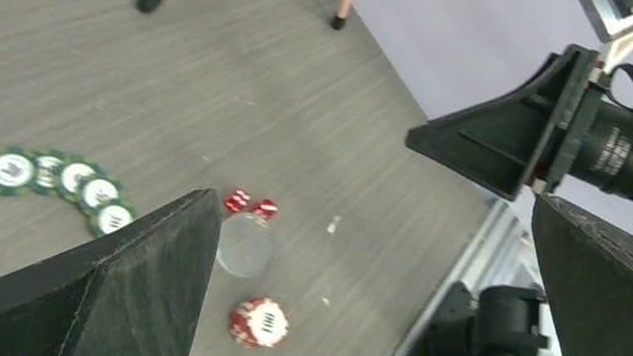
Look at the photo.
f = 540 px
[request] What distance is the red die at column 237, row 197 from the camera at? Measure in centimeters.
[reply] 53.7 cm
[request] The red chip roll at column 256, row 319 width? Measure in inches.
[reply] 2.0 in
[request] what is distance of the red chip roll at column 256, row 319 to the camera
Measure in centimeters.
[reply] 48.1 cm
